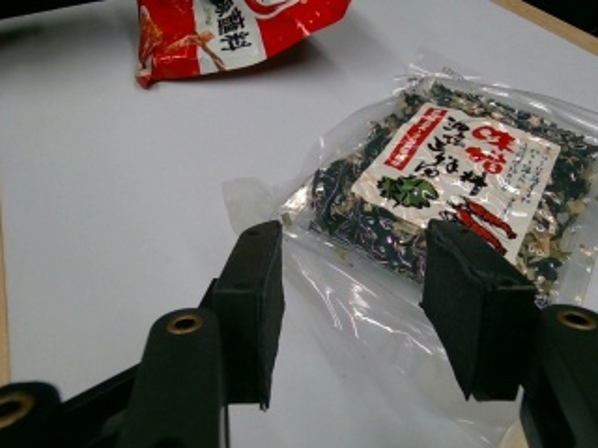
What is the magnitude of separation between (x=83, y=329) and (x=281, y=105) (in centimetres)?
21.3

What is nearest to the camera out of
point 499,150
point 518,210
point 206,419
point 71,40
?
point 206,419

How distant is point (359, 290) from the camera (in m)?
0.215

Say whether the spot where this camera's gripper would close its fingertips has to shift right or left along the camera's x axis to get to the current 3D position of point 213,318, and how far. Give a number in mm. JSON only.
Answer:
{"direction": "left", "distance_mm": 29}

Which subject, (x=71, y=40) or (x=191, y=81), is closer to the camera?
(x=191, y=81)

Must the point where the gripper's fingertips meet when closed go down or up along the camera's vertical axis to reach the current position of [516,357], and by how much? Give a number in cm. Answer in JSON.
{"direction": "down", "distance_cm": 1.8}

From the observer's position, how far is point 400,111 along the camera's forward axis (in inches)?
11.62

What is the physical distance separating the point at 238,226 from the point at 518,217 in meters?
0.166

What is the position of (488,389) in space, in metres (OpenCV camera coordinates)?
(0.036, 0.032, 0.076)

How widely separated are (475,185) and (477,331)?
0.191m

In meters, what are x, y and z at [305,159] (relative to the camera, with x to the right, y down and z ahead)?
(0.005, -0.044, 0.281)

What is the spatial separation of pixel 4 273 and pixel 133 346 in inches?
3.85

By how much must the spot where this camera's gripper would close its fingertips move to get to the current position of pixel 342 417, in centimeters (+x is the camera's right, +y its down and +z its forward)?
(0.5, 8.0, 6.8)

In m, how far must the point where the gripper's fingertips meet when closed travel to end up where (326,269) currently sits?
0.116

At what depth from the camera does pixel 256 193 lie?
267mm

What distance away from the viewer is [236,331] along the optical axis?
72 millimetres

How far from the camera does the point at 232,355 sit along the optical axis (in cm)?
7.3

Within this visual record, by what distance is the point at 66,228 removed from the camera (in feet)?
0.844

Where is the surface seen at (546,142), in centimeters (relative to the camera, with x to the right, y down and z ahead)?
(17.0, -5.6, 26.9)

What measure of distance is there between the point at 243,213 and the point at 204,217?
25mm

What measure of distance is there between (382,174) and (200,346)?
206mm

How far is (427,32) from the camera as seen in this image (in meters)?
0.400

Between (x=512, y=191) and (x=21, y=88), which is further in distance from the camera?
(x=21, y=88)

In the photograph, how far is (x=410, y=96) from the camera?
310 millimetres

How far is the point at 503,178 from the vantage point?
24.7 cm

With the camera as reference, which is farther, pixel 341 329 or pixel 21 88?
pixel 21 88

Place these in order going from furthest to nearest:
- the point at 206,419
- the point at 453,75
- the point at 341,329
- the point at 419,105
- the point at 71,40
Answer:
the point at 71,40 > the point at 453,75 > the point at 419,105 > the point at 341,329 > the point at 206,419
